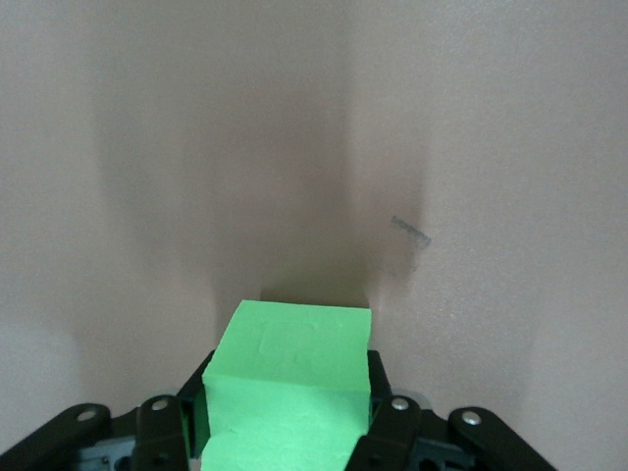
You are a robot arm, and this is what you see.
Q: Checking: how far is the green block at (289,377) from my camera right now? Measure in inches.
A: 4.9 inches.
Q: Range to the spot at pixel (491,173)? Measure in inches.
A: 6.2 inches.
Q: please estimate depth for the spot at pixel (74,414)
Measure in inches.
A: 4.2 inches.
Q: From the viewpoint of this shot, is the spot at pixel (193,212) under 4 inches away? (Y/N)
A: N.
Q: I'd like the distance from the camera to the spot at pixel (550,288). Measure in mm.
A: 165 millimeters.
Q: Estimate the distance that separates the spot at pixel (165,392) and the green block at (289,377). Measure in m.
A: 0.115 meters.
